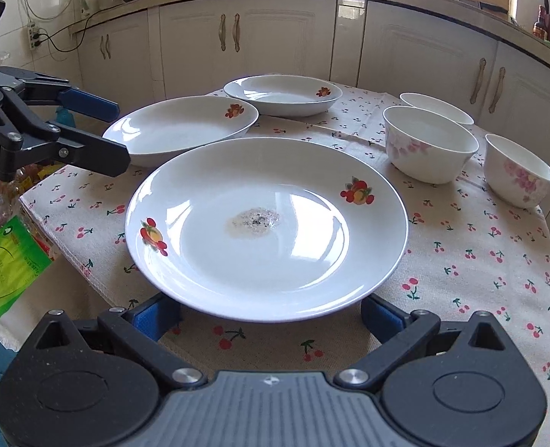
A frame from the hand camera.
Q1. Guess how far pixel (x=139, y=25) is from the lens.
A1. Looks like 36.1 inches.

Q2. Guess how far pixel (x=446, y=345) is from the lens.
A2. Looks like 3.0 inches.

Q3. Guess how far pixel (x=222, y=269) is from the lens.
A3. Looks like 6.4 inches.

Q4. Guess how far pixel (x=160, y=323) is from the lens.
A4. Looks like 4.3 inches.

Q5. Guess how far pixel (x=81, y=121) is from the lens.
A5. Looks like 53.1 inches.

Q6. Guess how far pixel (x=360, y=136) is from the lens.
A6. Looks like 13.1 inches.

